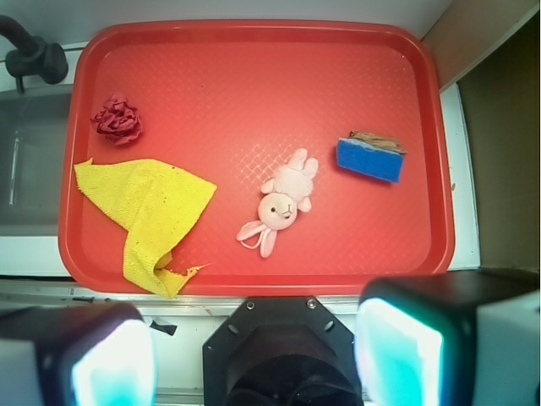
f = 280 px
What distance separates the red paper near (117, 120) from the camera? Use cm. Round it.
The camera sees the red paper near (117, 120) at a depth of 28 cm.
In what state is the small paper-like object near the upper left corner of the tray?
It is crumpled into a ball.
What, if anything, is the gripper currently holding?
Nothing
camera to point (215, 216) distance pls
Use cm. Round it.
The photo places point (215, 216) at a depth of 29 cm.
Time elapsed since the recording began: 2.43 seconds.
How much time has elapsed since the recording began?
2.43 seconds
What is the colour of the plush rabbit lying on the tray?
Pale pink
